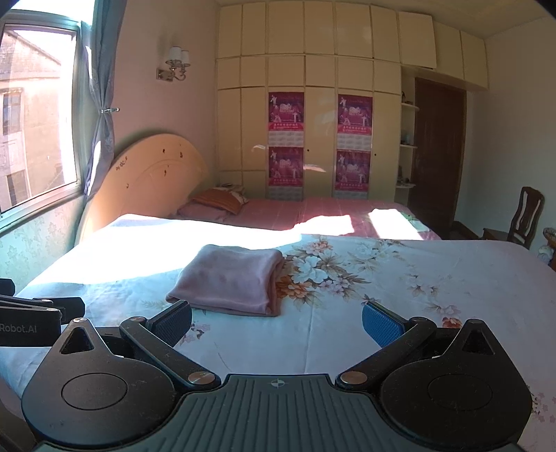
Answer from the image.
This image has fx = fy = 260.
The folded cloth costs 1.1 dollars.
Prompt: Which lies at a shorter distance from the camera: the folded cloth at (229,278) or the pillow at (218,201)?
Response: The folded cloth.

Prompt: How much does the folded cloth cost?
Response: 1.1 dollars

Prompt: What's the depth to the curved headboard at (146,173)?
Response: 1.50 metres.

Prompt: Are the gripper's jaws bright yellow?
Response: No, the gripper's jaws are black.

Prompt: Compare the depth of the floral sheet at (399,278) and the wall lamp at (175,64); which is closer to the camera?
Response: The floral sheet.

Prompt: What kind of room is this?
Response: It looks like a bedroom.

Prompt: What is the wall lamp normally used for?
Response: Lighting the room

